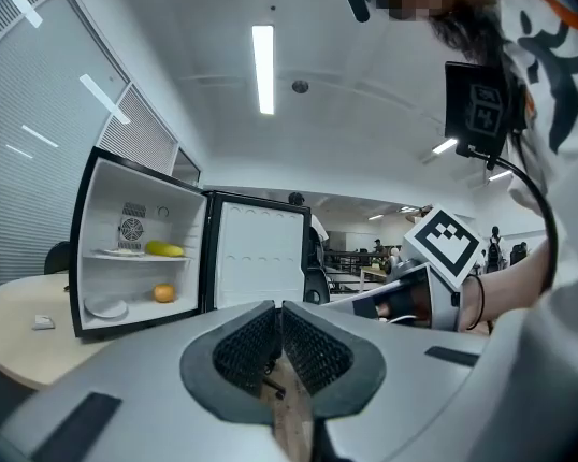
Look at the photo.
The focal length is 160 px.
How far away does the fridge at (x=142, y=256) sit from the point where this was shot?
15.3 in
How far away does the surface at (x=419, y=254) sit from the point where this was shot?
4.9 in
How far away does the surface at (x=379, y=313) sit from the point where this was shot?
5.5 in
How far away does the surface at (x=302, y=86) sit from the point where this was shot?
58.0 in
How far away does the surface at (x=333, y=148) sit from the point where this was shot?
124.8 in
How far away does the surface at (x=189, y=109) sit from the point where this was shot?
75.4 in
